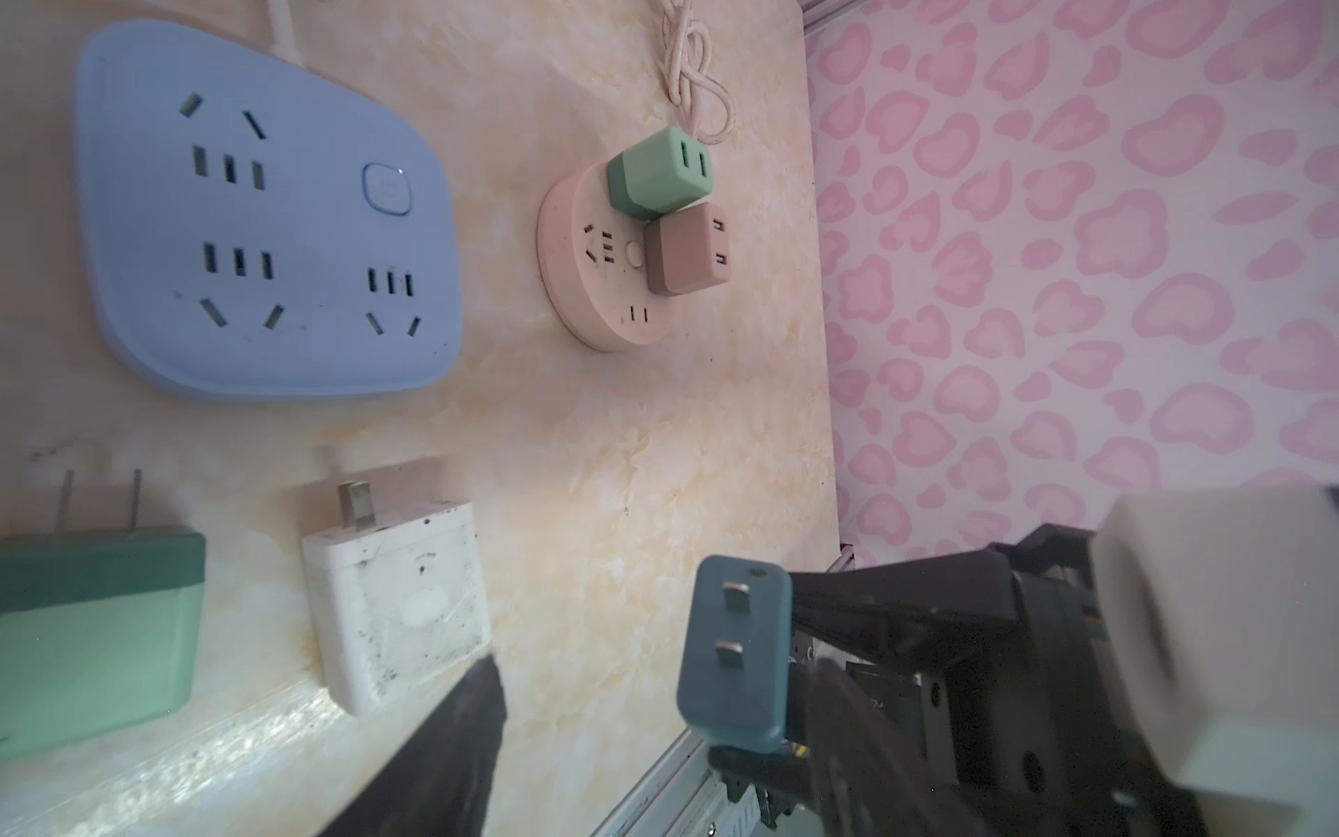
Query: Is the width of the brown cube seen at 684,250 above 10 centimetres? Return a boolean.
Result: false
Query: Is the round pink power strip or the white charger the nearer one?
Result: white charger
Query: what's the real distance the brown cube seen at 684,250 to the green cube seen at 656,182
In centimeters, please.
Result: 3.8
